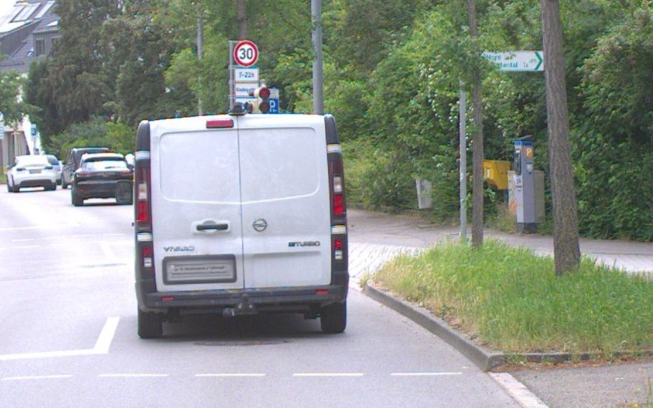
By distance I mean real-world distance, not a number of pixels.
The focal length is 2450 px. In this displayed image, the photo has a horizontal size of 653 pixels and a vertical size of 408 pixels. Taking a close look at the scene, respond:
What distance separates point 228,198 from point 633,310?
3977mm

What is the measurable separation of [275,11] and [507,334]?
40.4 meters

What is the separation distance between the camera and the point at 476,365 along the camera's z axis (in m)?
17.9

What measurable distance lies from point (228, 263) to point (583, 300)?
11.4 feet

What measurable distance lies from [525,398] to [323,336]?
572cm

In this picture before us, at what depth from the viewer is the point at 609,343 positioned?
1738 cm

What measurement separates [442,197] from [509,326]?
33774mm

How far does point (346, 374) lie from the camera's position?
17.3 metres

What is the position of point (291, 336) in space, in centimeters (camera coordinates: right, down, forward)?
(-31, 115, 2143)

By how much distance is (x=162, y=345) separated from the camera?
20.7 m

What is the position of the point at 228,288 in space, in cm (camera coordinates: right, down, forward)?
(-82, 70, 2040)

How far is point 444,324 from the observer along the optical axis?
72.2 ft

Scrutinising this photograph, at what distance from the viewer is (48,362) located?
19540mm

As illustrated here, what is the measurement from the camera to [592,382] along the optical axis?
53.8 ft

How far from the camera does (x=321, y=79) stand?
2921 inches

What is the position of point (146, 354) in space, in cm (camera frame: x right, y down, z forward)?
(-145, 120, 1968)

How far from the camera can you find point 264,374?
57.2ft

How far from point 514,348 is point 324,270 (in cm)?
319
